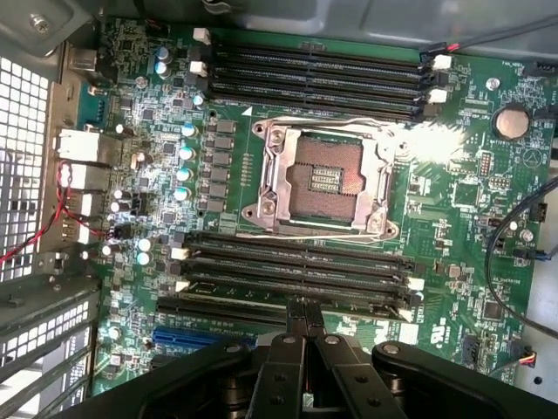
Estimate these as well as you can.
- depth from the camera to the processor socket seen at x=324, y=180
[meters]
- 0.223m
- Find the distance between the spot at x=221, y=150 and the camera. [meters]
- 0.225m
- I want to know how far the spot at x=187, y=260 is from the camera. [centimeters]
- 22.0cm
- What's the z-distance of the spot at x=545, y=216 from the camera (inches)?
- 8.5in
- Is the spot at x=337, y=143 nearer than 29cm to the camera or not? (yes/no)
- yes
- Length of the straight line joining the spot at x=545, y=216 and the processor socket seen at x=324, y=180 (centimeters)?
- 14.2cm
